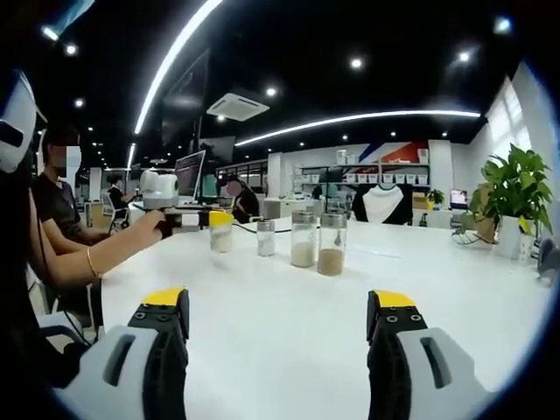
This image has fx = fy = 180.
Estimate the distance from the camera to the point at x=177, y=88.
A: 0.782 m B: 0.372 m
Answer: A: 0.782 m
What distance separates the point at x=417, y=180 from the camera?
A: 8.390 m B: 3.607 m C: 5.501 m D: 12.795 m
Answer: B: 3.607 m
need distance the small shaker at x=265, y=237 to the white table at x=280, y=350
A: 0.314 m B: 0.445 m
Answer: A: 0.314 m
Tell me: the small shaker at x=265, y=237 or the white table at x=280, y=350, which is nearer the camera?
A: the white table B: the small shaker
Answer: A: the white table
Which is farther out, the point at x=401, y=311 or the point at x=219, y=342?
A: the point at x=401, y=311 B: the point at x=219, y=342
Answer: B: the point at x=219, y=342
